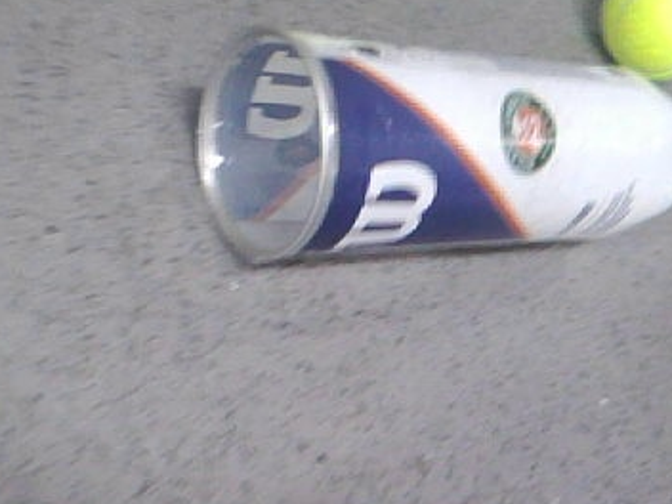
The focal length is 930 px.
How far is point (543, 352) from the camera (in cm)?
40.1
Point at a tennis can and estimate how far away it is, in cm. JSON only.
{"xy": [340, 144], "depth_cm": 28.0}
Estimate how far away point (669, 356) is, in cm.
45.1
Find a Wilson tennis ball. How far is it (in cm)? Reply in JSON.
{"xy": [667, 8], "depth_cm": 50.0}
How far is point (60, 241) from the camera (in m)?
0.30
